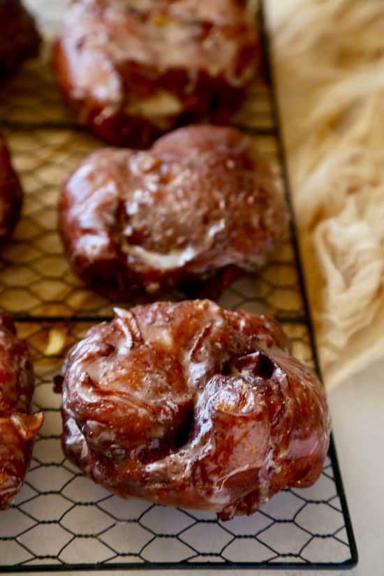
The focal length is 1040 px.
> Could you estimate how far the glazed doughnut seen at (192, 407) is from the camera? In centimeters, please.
Approximately 39.6 cm.
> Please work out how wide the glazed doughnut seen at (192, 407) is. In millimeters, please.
Just about 102 mm.
